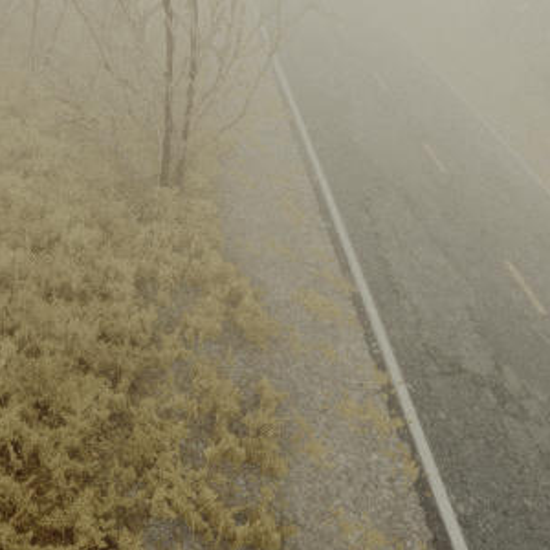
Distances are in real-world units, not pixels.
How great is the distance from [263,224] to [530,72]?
18.8m

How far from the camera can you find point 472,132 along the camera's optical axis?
19.2 metres

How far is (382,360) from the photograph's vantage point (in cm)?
934

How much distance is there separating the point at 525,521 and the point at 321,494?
257 cm

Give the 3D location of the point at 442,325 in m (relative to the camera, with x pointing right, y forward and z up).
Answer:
(2.66, 10.51, -0.81)

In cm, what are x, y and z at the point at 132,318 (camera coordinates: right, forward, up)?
(-191, 759, -56)

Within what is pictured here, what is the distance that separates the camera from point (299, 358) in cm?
883

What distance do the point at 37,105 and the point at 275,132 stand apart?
19.2 ft

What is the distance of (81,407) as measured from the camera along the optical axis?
6.30 m

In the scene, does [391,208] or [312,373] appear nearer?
[312,373]

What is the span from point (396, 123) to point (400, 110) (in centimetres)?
118

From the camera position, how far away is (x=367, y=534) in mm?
7021

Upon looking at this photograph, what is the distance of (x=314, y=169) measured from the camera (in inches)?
530

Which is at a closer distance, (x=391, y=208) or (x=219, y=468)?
(x=219, y=468)

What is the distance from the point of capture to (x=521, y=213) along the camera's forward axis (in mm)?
15473

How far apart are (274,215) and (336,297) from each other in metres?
2.30

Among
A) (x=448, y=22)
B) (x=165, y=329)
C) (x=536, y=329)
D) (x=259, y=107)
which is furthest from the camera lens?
(x=448, y=22)

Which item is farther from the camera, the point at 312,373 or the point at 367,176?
the point at 367,176

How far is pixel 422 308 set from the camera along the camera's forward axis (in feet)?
35.0

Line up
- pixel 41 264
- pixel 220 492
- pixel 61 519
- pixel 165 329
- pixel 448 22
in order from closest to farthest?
pixel 61 519 → pixel 220 492 → pixel 41 264 → pixel 165 329 → pixel 448 22

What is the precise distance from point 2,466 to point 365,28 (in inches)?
929

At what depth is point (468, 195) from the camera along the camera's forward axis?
15.1 metres
